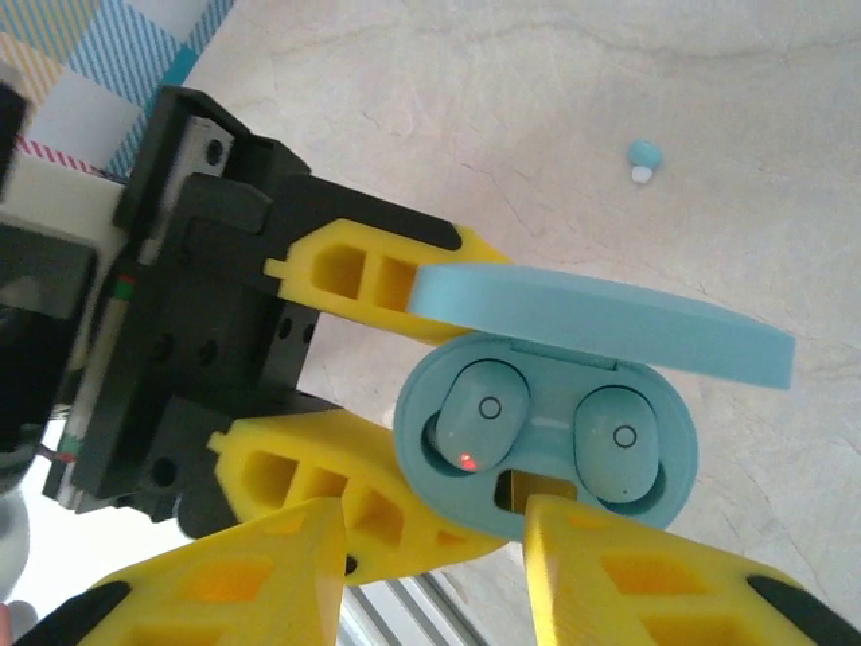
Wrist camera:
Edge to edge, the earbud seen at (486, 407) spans 14 mm.
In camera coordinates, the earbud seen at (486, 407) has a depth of 97 mm.
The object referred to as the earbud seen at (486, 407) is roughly 21 mm long.
